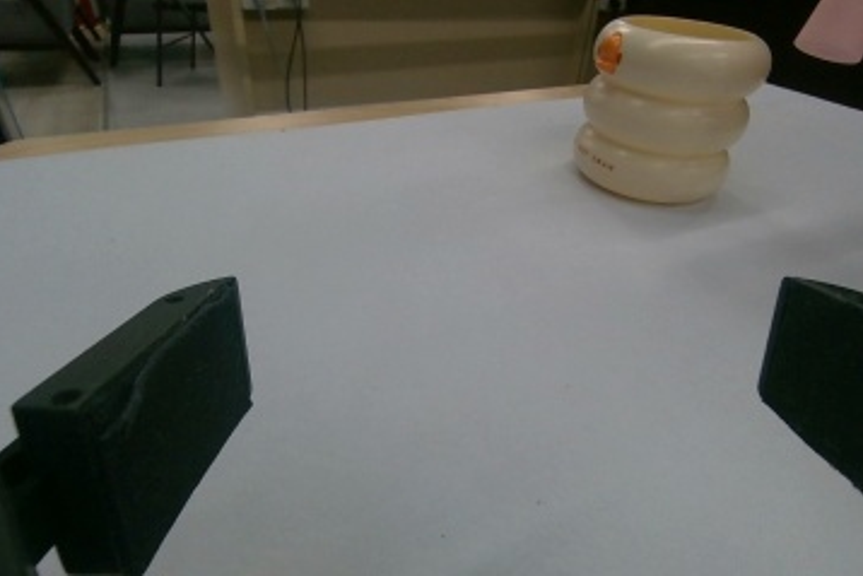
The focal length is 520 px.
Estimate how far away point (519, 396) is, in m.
0.192
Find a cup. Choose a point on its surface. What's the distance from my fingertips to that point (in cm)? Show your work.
Where the fingertips would meet: pixel (496, 316), depth ≈ 11.2 cm
Cup: pixel (673, 107), depth ≈ 30.1 cm
Forward = object depth - fingertip depth = 30.1 - 11.2 = 18.9 cm
Right of the fingertips ≈ 12.1 cm
Down from the fingertips ≈ -11.0 cm
Straight-line distance = √(forward² + right² + down²) = √(18.9² + 12.1² + (-11.0)²) = 25.0 cm
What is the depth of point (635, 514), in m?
0.156
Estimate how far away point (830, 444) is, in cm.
7.9
